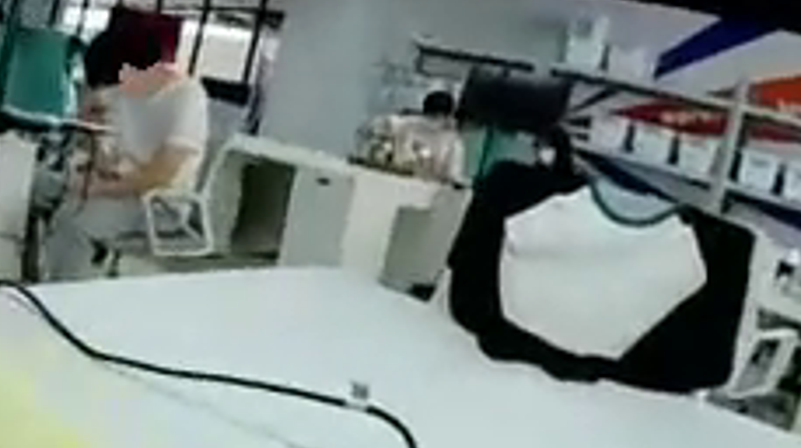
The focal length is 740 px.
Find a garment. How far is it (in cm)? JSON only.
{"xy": [687, 313], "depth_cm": 101.9}
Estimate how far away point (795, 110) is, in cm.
452.6
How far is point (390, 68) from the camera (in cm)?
615.4
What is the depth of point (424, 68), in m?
5.982
